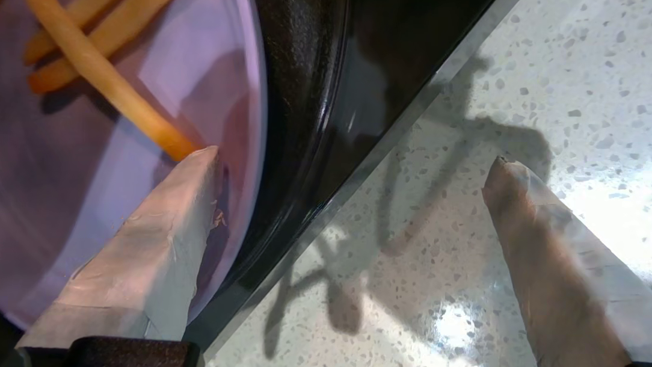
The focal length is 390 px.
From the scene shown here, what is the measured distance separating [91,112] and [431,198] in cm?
14.4

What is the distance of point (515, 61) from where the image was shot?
0.14m

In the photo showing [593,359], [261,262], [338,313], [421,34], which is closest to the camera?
[593,359]

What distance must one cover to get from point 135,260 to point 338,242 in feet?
0.39

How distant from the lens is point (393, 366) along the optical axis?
18.7cm

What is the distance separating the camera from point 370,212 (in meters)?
0.18

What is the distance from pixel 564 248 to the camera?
90mm

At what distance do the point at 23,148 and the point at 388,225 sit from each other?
16.9cm

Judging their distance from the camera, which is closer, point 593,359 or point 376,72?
point 593,359

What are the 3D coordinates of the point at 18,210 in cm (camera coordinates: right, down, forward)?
(-14.0, 1.2, 17.1)

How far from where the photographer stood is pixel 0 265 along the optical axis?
0.543ft

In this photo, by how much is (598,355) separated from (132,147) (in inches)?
6.05

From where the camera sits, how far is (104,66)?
128 mm

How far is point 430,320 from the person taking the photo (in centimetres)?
17.5

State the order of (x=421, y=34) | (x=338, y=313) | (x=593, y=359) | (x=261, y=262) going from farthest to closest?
(x=338, y=313)
(x=261, y=262)
(x=421, y=34)
(x=593, y=359)

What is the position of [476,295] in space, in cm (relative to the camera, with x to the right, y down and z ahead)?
(6.4, 4.7, 16.4)

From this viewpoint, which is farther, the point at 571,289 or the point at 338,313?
the point at 338,313

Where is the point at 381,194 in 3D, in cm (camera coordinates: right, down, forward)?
(2.5, 0.5, 17.6)

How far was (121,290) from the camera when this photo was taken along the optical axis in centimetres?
7.5

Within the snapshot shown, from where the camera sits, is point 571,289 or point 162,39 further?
point 162,39

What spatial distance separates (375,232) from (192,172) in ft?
0.31

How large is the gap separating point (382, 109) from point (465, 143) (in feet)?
0.17

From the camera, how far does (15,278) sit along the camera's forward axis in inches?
6.47
